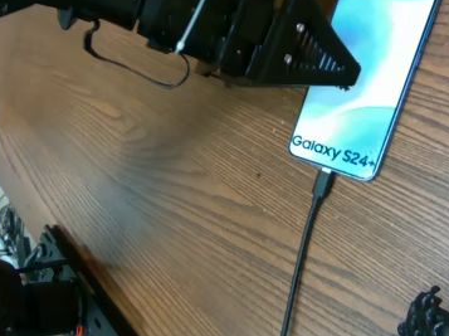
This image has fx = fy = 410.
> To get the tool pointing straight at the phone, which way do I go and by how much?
5.3 inches to the right; 2.1 inches up.
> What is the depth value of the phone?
12.3 inches.
